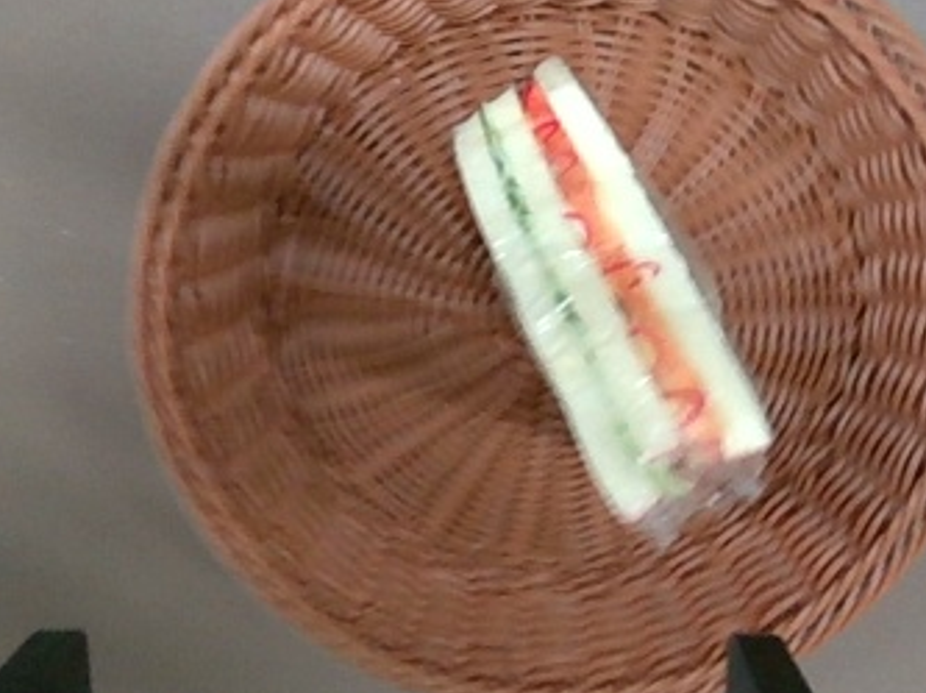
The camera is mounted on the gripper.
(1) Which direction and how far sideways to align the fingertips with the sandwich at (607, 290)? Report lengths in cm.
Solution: Right by 4.5 cm
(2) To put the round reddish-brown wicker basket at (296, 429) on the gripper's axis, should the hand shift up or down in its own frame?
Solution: Down
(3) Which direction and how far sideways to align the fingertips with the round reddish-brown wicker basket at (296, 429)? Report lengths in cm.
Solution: Left by 6.4 cm
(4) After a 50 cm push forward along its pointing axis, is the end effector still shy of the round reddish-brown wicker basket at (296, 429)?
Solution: Nope
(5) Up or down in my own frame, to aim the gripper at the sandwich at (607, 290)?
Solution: Up
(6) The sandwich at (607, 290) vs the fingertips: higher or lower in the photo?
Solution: Higher
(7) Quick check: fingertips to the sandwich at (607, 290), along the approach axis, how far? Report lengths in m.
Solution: Approx. 0.158 m
